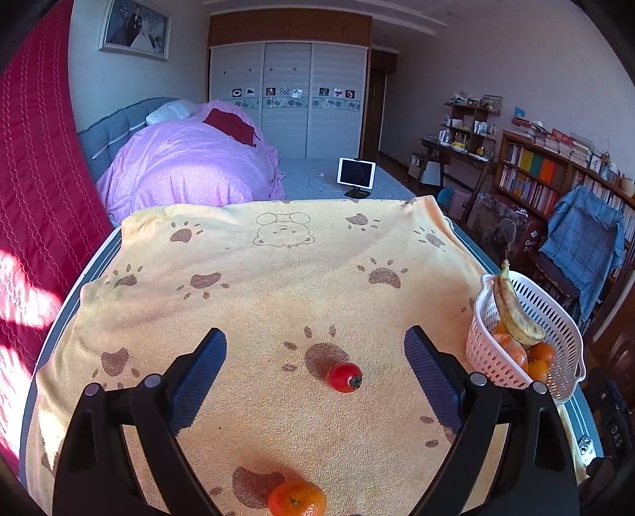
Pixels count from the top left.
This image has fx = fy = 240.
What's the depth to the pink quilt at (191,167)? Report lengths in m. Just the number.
0.847
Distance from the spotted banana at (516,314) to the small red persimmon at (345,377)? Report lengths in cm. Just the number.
19.6
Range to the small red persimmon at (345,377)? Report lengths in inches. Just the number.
7.6
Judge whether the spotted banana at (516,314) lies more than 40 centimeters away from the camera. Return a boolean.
False
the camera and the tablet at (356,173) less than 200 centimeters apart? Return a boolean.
True
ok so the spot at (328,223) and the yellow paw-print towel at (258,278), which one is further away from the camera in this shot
spot at (328,223)
